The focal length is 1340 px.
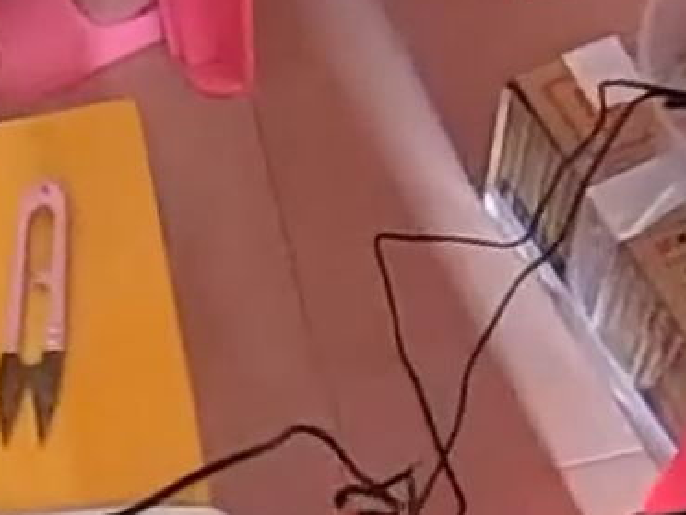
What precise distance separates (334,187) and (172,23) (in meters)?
0.21

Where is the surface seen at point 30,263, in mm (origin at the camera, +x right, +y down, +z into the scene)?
(-120, 2, 511)

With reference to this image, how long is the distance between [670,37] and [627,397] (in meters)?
0.27

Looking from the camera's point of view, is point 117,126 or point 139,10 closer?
point 117,126

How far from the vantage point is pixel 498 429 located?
1025 mm

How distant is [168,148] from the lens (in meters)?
1.19

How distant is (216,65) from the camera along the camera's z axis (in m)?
1.18

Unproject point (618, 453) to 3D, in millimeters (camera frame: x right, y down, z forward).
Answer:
(206, 146, 1017)

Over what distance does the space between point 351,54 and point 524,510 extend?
0.42m

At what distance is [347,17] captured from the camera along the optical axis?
1.15 meters

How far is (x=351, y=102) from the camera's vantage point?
46.76 inches

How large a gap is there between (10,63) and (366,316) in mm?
390

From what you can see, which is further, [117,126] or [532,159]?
[532,159]

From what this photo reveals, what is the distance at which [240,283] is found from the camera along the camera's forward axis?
1195 millimetres

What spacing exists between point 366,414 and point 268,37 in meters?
0.34

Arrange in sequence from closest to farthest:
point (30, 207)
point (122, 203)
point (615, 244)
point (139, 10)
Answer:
point (30, 207), point (122, 203), point (615, 244), point (139, 10)

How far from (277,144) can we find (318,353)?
190 mm

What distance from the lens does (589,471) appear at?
3.323ft

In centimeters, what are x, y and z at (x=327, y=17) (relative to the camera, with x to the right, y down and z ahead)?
(-1.4, -20.9, 115.5)

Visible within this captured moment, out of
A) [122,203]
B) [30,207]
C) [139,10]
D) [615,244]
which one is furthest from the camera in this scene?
[139,10]

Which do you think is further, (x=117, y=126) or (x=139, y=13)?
(x=139, y=13)

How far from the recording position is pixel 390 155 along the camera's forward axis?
1.20 meters

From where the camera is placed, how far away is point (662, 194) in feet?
2.97
